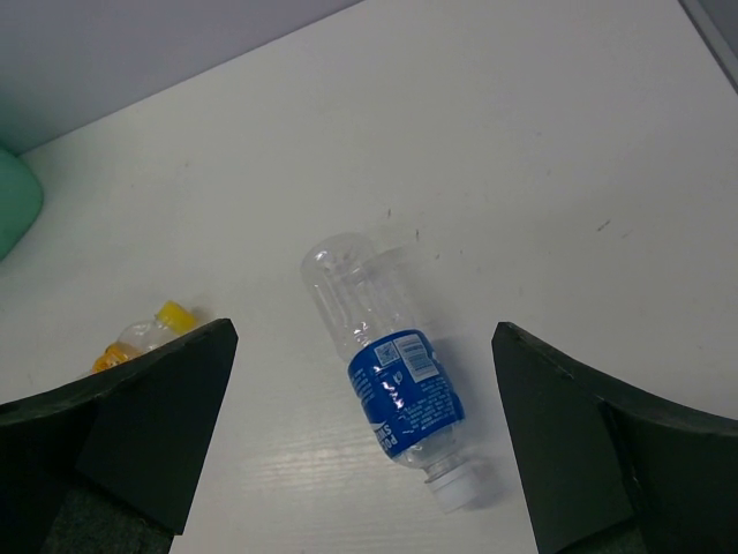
> Looking down from my wrist, is the orange-capped bottle located at column 144, row 337 off to my left? Reply YES or NO.
YES
> What's the approach-axis offset to the orange-capped bottle located at column 144, row 337 from the fingertips?
About 156 millimetres
> How much left-right adjustment before the fingers are lined up with the blue-labelled bottle located at column 394, row 372?
16 millimetres to the right
> Camera distance of the blue-labelled bottle located at column 394, row 372?
About 296 millimetres
